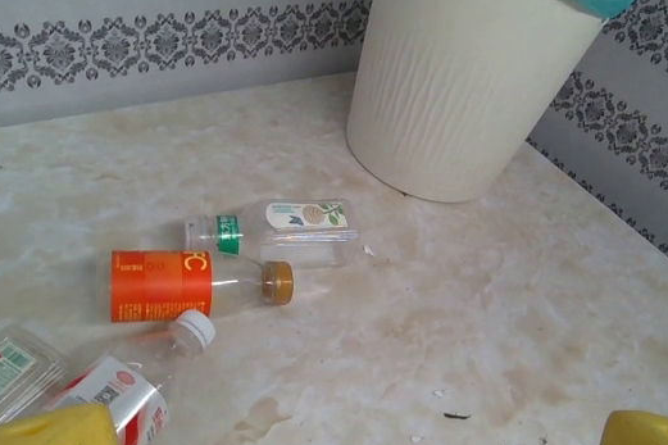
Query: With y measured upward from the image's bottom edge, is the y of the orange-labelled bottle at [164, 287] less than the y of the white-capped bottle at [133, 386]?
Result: No.
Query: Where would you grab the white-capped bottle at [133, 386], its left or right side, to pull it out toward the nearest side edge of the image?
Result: Left.
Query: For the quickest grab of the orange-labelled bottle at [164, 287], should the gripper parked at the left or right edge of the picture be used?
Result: Left.
